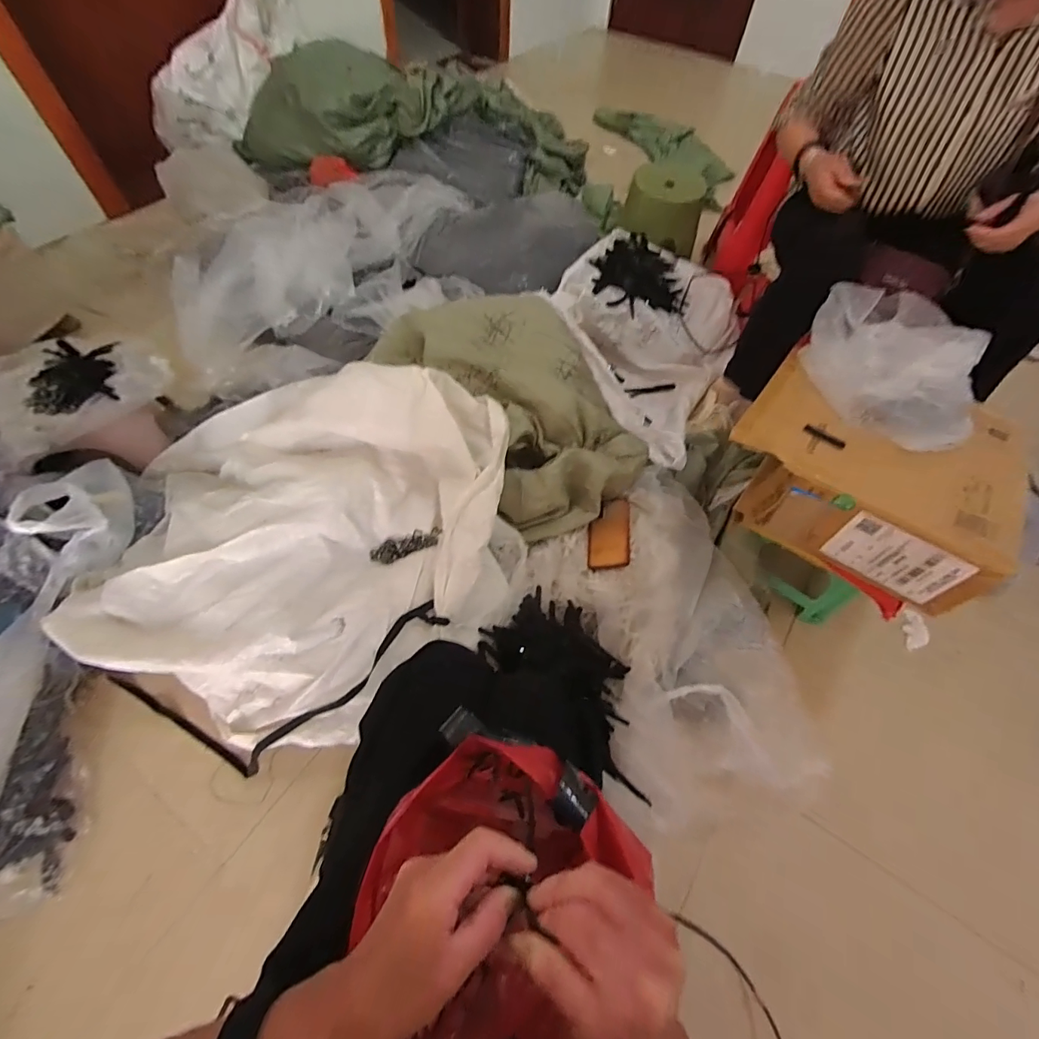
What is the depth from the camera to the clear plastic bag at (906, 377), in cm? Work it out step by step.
Opposite edges: (811, 324), (976, 405)
True size across the line of sight ≈ 29.4 cm
Size in pixels = √((976 - 811)² + (405 - 324)²) = 184 px
Focal length ≈ 450 px
Depth = focal length · true size / size in pixels = 450 · 29.4 / 184 = 71.9 cm
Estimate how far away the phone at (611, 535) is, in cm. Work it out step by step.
Opposite edges: (610, 501), (611, 570)
True size across the line of sight ≈ 13.2 cm
Size in pixels = √((611 - 610)² + (570 - 501)²) = 69 px
Depth = focal length · true size / size in pixels = 450 · 13.2 / 69 = 86.1 cm
